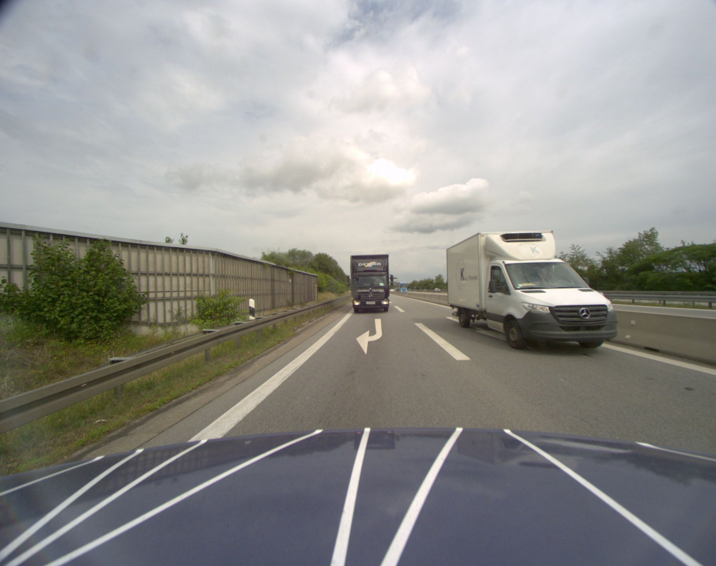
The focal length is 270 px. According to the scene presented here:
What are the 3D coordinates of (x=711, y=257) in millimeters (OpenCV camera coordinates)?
(48019, -3466, 35053)

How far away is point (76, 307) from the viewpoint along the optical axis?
243 inches

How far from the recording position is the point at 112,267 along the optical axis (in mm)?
6958

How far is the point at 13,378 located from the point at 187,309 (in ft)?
13.7

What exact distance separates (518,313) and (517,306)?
0.60 ft

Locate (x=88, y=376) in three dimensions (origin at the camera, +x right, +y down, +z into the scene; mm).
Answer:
(-5531, 1938, 5773)

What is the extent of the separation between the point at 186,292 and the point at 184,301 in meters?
0.29

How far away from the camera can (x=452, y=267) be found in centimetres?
1050

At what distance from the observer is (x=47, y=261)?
6.03 m

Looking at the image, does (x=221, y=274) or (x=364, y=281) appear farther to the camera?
(x=364, y=281)

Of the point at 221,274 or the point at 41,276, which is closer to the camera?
the point at 41,276

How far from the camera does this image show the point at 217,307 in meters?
9.72

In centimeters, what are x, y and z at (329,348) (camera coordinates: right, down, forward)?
(-79, 187, 769)

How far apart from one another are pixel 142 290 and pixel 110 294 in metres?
1.50

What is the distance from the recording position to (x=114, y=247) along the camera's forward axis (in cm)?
758

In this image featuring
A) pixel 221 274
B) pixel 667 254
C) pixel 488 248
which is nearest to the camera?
pixel 488 248

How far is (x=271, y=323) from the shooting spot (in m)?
8.78

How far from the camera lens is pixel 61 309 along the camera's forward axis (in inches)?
240

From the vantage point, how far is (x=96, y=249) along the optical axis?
709 cm

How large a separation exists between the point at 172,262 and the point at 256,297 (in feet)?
15.2

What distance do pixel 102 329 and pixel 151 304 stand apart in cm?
177

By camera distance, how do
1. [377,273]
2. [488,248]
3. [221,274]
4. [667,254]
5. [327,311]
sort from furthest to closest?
[667,254] > [327,311] > [377,273] > [221,274] > [488,248]

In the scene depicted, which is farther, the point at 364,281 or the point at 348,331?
the point at 364,281
